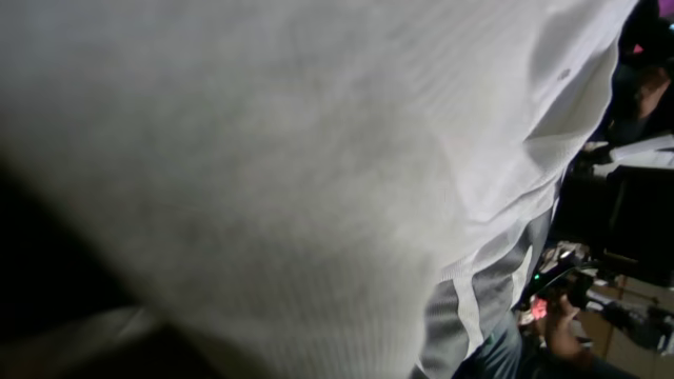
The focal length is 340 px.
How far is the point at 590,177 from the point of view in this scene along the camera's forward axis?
29.0 cm

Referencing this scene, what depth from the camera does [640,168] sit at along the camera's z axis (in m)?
0.27

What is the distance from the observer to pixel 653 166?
0.26 m

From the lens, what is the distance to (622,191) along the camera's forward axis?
27.8 cm
